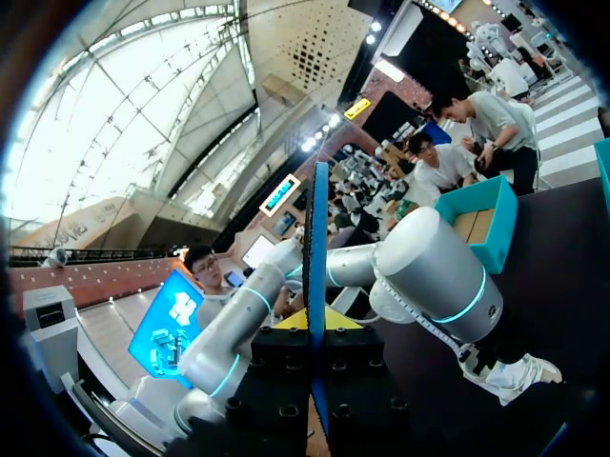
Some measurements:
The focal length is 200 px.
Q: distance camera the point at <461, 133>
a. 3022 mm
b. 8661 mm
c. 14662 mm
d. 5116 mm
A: a
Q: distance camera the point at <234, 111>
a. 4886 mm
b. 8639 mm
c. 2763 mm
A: a
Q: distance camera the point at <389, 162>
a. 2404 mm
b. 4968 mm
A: b
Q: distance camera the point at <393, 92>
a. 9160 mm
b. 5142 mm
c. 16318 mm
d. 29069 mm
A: b
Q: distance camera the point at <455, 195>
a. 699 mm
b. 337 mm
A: a
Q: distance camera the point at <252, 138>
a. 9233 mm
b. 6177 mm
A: b
